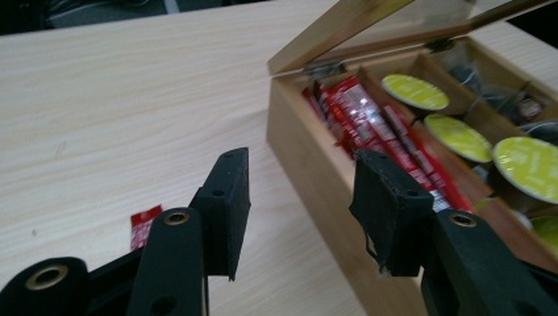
In terms of distance from the camera, does the spot at pixel (350, 79) exceed the spot at pixel (405, 202)?
yes
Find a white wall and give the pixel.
I don't see a white wall.
Tell me the distance from the viewpoint to the spot at pixel (379, 242). Use mm.
83 mm
Give a pixel on a flat red packet, and its distance along the optical axis in mm.
(141, 228), 217 mm
